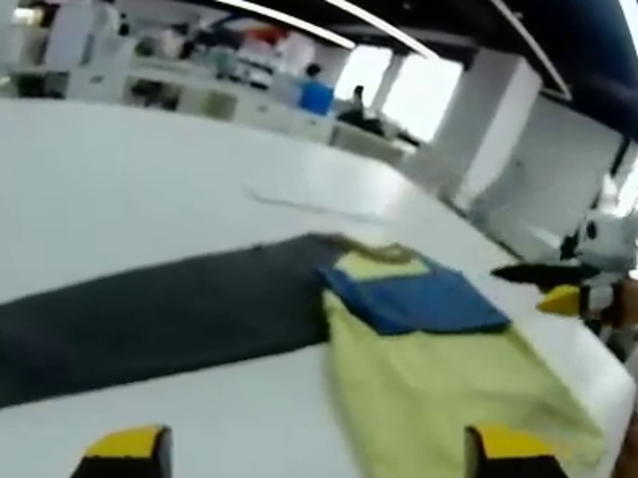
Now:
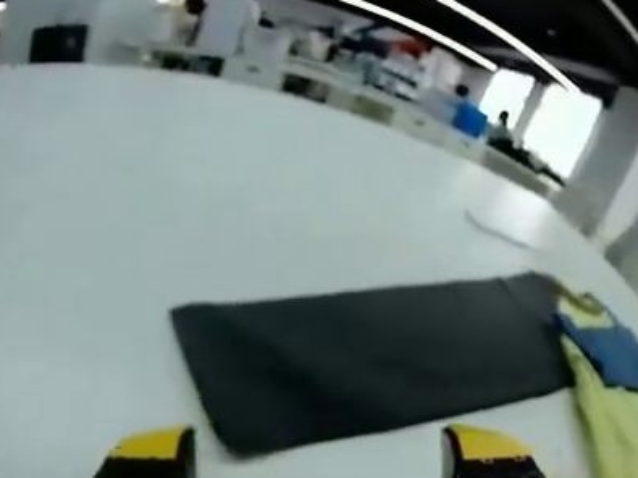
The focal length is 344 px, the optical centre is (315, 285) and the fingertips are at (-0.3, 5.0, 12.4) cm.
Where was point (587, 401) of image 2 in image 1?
[337, 353]
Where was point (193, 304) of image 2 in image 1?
out of view
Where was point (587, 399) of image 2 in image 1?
[337, 351]
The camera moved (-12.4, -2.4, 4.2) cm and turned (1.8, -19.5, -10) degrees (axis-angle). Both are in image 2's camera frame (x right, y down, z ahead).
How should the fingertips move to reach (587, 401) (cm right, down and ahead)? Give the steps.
In image 1: (337, 353)
Lens distortion: too large to triangulate
Depth ~ 20.2 cm
Right of the camera ~ 22.1 cm
Down from the camera ~ 9.4 cm
From the fingertips = (right, down, depth) - fingertips = (22.1, 9.4, 20.2) - (-0.3, 5.0, 12.4) = (22.4, 4.4, 7.8) cm
Between the fingers? no
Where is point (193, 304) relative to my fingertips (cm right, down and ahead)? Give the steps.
In image 1: out of view, so can't triangulate
Depth ~ 18.4 cm
Right of the camera ~ -6.9 cm
Down from the camera ~ 1.1 cm
From the fingertips = (right, down, depth) - fingertips = (-6.9, 1.1, 18.4) - (-0.3, 5.0, 12.4) = (-6.6, -3.9, 6.0) cm
Between the fingers? no
